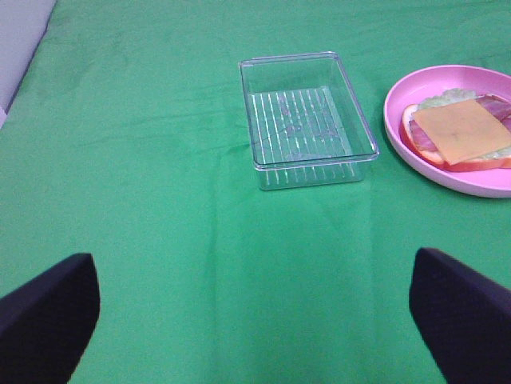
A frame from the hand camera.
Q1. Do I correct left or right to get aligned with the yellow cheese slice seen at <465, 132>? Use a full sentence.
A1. The yellow cheese slice seen at <465, 132> is positioned to the gripper's right.

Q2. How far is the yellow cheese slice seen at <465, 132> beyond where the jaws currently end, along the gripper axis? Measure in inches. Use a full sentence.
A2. Projected onto the approach axis, the distance from the fingertips to the yellow cheese slice seen at <465, 132> comes to 13.3 in.

